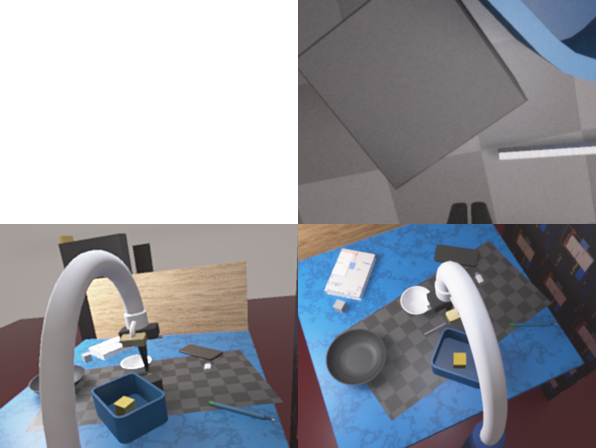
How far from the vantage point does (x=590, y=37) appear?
0.127 m

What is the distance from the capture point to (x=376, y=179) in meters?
0.172

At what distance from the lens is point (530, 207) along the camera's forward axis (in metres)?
0.170

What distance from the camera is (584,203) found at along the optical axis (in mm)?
167

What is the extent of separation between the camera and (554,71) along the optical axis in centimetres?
15.5

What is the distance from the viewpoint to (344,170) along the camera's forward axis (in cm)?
17.3
